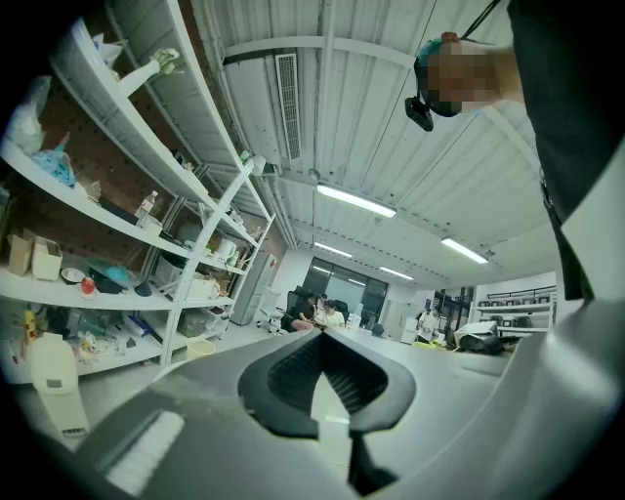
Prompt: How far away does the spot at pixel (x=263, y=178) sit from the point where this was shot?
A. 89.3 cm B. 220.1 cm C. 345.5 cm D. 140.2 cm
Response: B

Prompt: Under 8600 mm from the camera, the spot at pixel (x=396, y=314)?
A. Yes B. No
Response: A

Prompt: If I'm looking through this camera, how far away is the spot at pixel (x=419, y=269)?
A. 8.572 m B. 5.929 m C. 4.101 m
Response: C

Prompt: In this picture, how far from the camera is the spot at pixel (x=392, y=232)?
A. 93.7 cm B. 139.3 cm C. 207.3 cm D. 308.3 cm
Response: D

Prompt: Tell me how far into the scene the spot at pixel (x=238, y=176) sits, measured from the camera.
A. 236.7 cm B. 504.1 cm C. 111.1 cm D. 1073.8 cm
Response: C

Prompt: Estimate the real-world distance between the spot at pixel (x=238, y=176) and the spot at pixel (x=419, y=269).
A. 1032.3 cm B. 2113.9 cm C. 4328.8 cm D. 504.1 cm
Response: D

